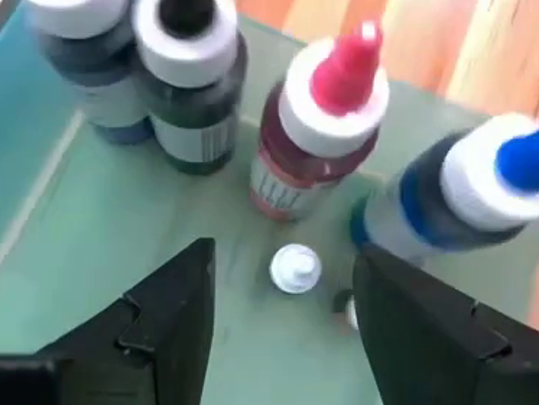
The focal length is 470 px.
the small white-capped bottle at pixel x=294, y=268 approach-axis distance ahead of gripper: 4.6 centimeters
